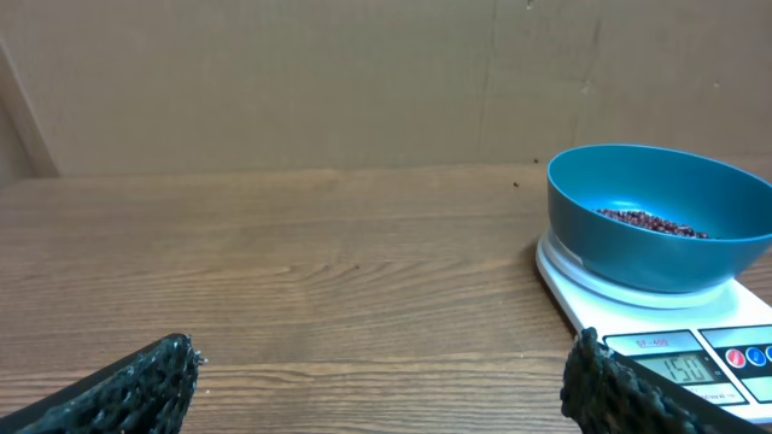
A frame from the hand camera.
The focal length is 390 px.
To grab the white scale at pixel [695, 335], do I steer left or right?
A: left
B: right
Answer: B: right
Is the gripper currently to the right of the blue bowl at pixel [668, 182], so that it must move left?
A: Yes
B: No
Answer: B: No
Determine the axial distance between the fingertips and the blue bowl.
A: 28.1 centimeters
B: 60.8 centimeters
Answer: A: 28.1 centimeters
how far away is the white scale from the camera in this shot
A: 61.0 centimeters
B: 28.3 centimeters
Answer: B: 28.3 centimeters
